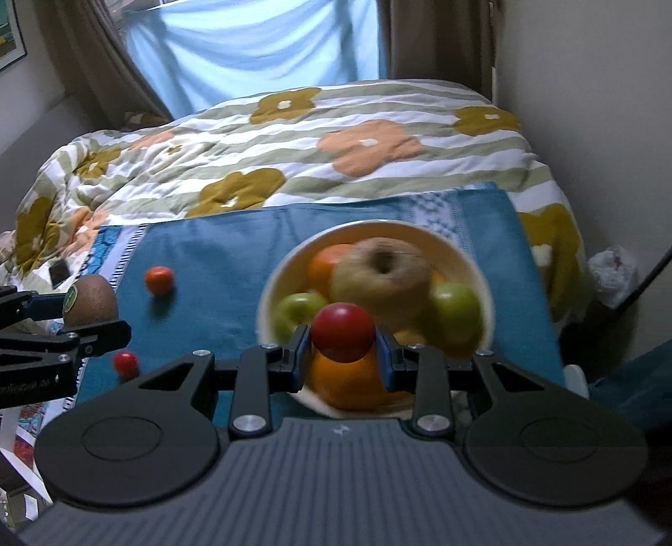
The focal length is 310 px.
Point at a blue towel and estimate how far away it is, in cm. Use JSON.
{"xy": [222, 258], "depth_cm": 36.3}
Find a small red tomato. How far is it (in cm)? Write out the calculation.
Pixel: (341, 329)
Endpoints: (342, 303), (342, 362)
Span in pixels = 362 - 303 = 59 px
True span: about 2.7 cm
Distance = focal length * true span / span in pixels = 310 * 2.7 / 59 = 14.2 cm
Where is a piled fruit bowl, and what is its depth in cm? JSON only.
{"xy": [400, 277], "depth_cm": 20.2}
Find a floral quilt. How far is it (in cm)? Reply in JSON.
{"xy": [383, 137], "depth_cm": 83.8}
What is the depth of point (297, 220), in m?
0.388
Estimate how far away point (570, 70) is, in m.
0.601
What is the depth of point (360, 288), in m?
0.203
